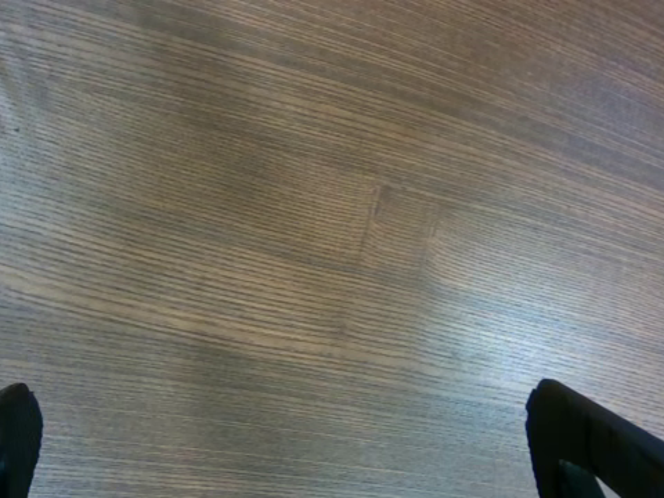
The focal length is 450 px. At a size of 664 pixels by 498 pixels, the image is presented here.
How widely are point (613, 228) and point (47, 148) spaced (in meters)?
0.320

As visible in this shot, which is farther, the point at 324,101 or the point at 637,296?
the point at 637,296

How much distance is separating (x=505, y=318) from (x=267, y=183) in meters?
0.158

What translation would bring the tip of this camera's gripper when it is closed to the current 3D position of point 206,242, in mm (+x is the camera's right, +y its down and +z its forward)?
(-52, -37, 118)

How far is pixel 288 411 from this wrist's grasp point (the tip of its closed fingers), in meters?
0.142

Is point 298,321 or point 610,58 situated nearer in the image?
point 298,321

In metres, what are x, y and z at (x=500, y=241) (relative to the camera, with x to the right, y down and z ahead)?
(0.096, -0.004, 0.266)

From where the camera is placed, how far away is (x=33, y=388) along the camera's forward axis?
0.188 metres

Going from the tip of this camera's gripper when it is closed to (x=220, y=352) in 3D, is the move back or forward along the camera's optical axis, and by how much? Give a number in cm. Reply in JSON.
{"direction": "forward", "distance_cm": 12.1}

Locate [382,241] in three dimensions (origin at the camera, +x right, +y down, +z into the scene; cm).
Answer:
(2.6, -0.4, 24.3)

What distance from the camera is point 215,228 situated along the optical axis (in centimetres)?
21.4

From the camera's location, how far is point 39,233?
7.44 inches

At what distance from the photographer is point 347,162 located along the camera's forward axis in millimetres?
236

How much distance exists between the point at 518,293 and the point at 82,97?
0.829 feet

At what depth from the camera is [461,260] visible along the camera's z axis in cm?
25.8

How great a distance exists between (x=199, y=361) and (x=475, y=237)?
0.164 m

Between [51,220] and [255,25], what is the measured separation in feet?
0.441

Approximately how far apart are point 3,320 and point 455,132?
0.244 metres

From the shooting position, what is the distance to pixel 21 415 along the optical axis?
0.076 m

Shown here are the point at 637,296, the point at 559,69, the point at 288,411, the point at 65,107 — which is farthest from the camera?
the point at 637,296

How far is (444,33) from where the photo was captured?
0.828 ft

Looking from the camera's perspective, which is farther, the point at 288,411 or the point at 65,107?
the point at 288,411

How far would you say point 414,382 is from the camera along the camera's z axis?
0.250 meters

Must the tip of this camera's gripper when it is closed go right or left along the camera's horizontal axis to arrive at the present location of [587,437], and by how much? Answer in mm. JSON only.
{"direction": "right", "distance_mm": 51}

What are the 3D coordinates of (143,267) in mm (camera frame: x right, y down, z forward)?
(-89, 9, 203)

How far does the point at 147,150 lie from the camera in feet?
0.667

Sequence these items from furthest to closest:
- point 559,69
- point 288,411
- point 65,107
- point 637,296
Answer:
1. point 637,296
2. point 559,69
3. point 288,411
4. point 65,107
